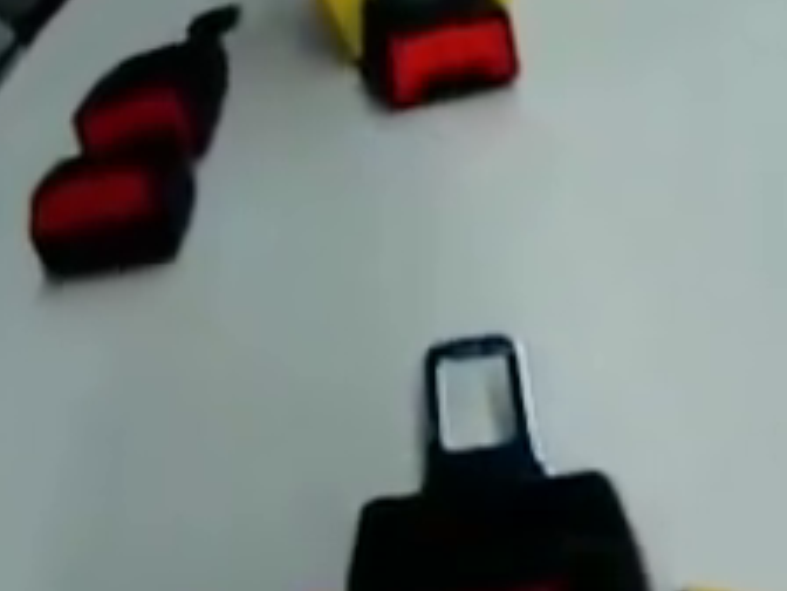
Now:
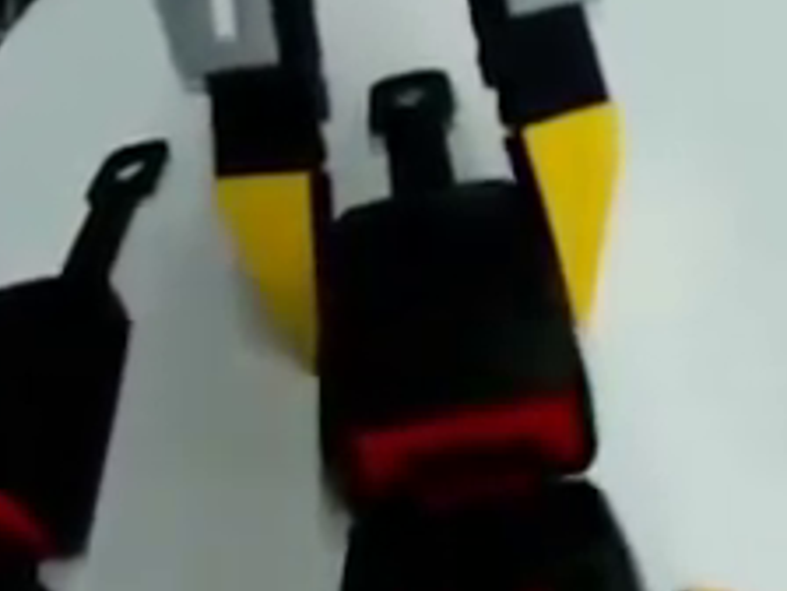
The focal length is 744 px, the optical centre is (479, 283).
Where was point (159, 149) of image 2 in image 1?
[233, 9]
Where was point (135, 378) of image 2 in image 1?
[232, 97]
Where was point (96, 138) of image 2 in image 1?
[179, 16]
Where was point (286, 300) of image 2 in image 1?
[336, 22]
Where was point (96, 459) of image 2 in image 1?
[212, 119]
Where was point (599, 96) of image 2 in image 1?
out of view
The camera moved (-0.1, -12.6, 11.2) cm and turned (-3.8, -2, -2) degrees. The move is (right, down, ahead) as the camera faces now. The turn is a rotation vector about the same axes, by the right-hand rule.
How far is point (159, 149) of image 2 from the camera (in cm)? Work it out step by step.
Same point in image 1: (233, 9)
Lens distortion: too large to triangulate
Estimated depth ≈ 24.1 cm
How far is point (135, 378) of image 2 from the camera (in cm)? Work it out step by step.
Same point in image 1: (232, 97)
Lens distortion: too large to triangulate
Estimated depth ≈ 17.9 cm
